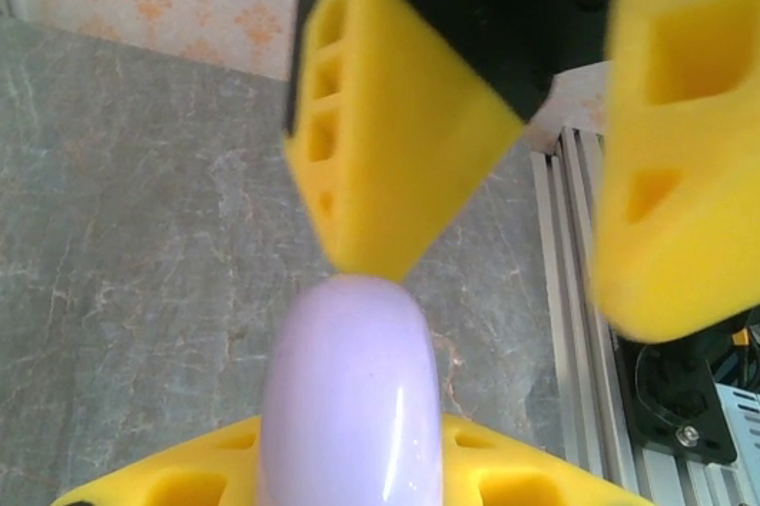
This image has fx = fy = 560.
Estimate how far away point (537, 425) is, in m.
0.378
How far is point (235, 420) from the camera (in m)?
0.346
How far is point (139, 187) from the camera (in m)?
0.484
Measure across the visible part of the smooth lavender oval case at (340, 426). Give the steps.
True span ≈ 1.9 cm
Edges: (261, 426), (441, 426)
Apparent span = 441 - 261 = 180 px
